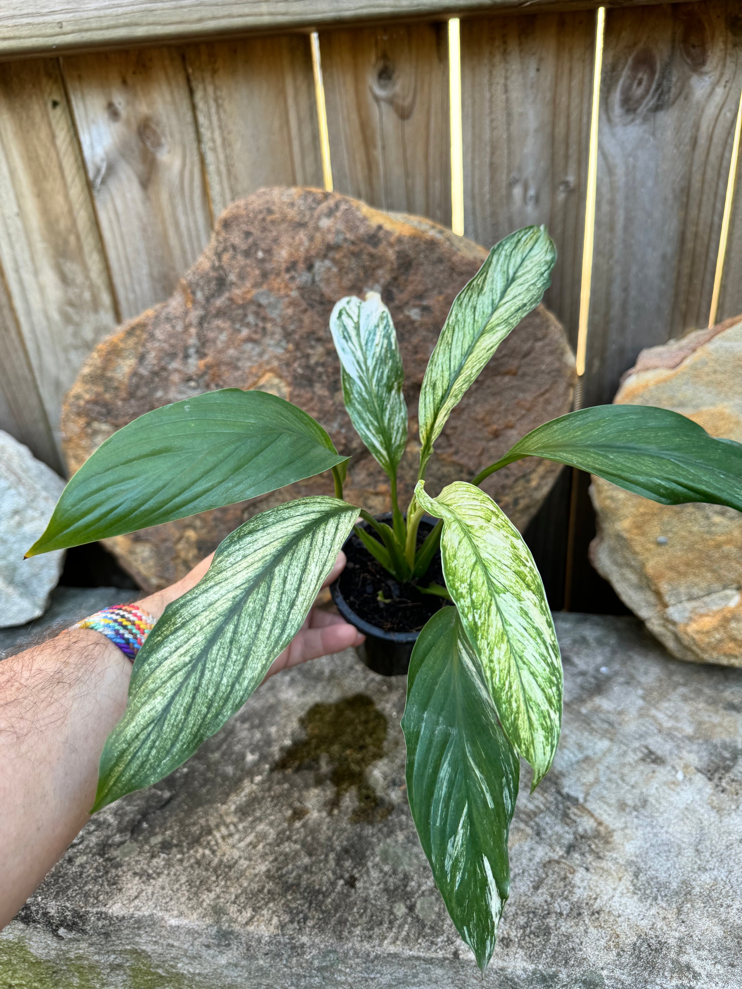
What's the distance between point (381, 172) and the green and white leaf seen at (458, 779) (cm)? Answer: About 54.9 centimeters apart.
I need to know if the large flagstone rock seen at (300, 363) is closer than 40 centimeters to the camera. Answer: No
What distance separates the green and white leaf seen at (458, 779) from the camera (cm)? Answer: About 44.7 centimeters.
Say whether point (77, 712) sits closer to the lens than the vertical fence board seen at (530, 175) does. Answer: Yes
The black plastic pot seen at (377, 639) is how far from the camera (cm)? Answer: I'd estimate 59.4 centimeters.
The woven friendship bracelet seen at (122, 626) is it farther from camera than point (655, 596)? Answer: No
